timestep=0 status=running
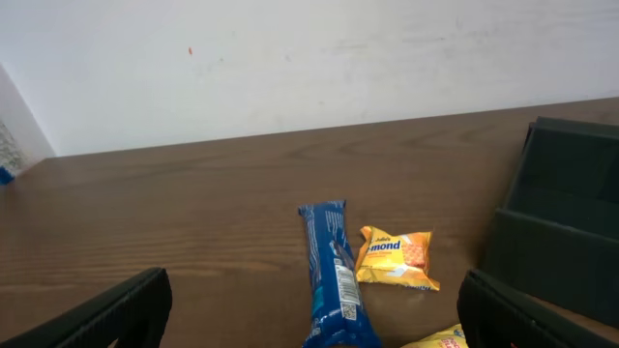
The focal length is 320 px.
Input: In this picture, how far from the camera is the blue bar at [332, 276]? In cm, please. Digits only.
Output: 25.3
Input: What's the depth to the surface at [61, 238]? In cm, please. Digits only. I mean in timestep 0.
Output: 39.9
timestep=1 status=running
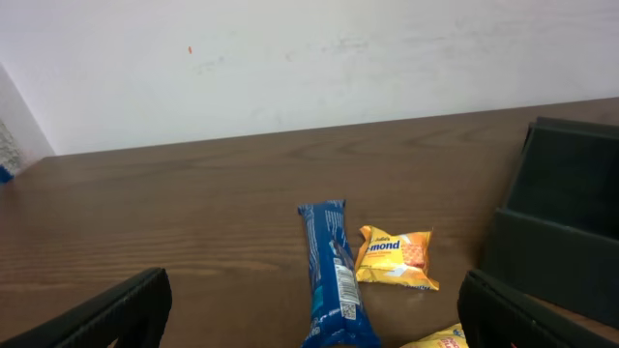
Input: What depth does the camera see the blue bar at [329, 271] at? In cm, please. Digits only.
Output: 25.9
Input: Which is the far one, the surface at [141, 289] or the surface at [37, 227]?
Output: surface at [37, 227]
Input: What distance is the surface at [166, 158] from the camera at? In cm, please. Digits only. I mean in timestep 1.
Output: 57.1
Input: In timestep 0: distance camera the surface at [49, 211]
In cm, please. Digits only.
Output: 46.0
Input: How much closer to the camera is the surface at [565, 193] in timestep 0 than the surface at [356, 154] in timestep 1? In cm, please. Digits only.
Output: 14.0
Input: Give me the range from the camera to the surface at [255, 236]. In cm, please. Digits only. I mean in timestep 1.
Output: 36.4
